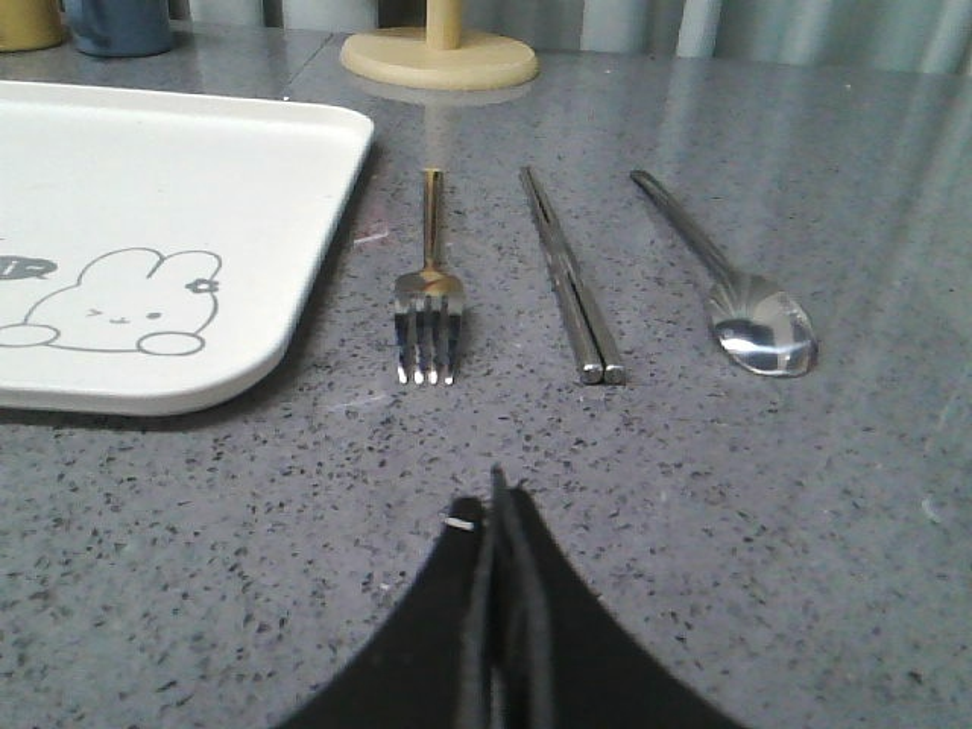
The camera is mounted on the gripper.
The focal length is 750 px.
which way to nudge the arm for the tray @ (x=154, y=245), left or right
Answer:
left
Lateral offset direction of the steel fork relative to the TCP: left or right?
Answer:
left
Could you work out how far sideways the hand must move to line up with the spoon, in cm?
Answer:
right: 9.2
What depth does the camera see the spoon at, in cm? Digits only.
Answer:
29.3
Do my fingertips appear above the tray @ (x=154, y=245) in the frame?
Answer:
no
